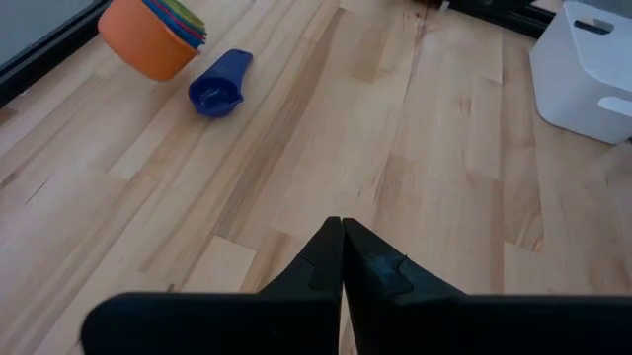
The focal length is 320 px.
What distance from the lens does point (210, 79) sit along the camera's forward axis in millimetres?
351

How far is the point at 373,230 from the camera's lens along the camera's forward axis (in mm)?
316

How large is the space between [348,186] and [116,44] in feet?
0.837

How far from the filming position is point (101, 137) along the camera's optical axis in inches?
12.58

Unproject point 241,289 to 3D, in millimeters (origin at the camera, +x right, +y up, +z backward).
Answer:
(-64, -91, -268)

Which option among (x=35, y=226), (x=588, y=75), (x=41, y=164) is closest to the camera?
(x=35, y=226)

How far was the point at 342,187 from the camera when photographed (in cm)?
33.6

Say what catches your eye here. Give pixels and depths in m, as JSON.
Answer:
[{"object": "basket", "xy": [583, 68], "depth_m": 0.388}, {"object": "blue cup", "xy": [218, 86], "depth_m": 0.355}]

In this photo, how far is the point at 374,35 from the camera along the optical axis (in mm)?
488

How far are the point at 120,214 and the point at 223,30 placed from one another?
286 millimetres

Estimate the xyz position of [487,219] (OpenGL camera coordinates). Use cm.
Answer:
(18.4, -4.2, -34.6)

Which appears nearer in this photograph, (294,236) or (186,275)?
(186,275)

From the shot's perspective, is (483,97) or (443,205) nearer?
(443,205)

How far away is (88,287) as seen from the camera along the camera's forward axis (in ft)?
0.816

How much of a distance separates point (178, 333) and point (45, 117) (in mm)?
394

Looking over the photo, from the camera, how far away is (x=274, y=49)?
1.416 ft

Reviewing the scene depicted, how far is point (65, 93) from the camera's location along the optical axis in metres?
0.340

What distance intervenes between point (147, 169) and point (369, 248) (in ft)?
0.957
